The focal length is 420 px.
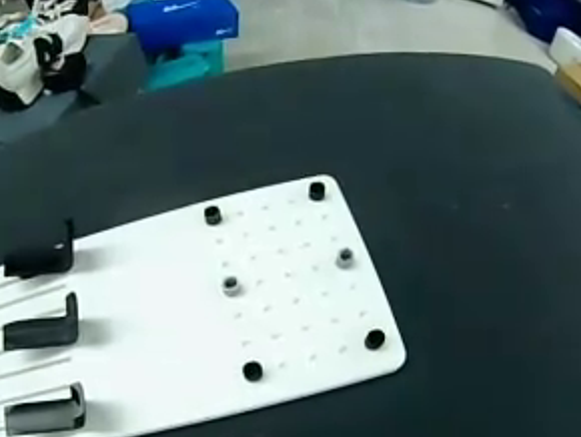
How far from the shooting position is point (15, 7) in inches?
42.82

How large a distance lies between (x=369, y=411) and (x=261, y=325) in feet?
0.294

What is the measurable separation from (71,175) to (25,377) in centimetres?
19.6

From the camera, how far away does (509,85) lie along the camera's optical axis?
45.7cm

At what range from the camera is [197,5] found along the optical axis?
122.6 cm

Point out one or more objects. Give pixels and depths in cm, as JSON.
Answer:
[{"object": "small dark pegs", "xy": [345, 257], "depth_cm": 29.1}]

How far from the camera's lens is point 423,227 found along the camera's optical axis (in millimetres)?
325

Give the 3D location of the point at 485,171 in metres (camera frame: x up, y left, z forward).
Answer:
(0.054, -0.181, 0.365)

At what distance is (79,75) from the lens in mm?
652

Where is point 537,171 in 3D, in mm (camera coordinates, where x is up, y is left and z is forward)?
(64, -247, 374)

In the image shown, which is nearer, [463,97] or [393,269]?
[393,269]

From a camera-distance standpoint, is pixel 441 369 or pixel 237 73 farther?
pixel 237 73

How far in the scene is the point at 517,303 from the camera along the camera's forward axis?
11.45 inches

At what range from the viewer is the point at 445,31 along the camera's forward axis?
2.001 meters

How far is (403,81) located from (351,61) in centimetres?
6.1

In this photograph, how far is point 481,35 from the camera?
2.023 meters

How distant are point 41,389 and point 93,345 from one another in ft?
0.165
